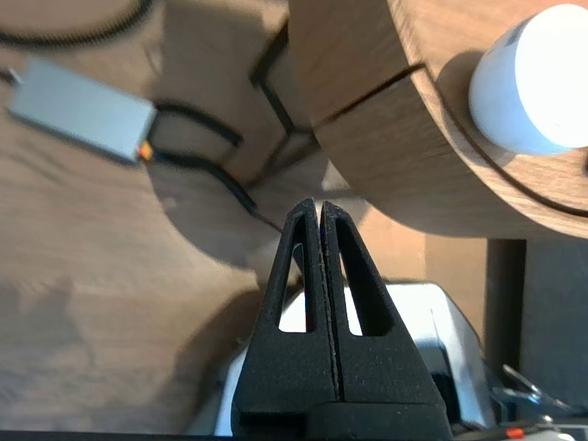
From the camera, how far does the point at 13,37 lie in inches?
28.59

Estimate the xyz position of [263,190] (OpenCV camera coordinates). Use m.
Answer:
(-0.066, -0.064, 0.862)

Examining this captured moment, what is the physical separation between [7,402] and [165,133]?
58.5cm

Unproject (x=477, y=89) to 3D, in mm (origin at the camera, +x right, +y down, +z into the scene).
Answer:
(113, -81, 247)

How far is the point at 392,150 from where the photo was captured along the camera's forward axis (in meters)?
0.31

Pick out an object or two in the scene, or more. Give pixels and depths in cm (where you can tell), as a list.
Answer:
- power brick [79,109]
- floor [15,258]: 71.8 cm
- round table [376,134]: 31.6 cm

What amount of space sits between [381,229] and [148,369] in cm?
59.1

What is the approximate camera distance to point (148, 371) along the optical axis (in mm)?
777

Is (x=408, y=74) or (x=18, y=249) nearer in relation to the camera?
(x=408, y=74)

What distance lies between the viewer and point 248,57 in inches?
34.87

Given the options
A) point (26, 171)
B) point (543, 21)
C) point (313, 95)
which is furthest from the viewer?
point (26, 171)

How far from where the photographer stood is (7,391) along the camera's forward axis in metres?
0.71

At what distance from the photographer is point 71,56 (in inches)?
29.74

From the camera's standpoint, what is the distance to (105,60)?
77.0 centimetres

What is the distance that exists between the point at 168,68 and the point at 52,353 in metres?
0.61

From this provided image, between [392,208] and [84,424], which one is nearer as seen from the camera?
[392,208]

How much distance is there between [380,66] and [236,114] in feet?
2.05

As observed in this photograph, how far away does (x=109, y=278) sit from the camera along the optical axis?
772mm
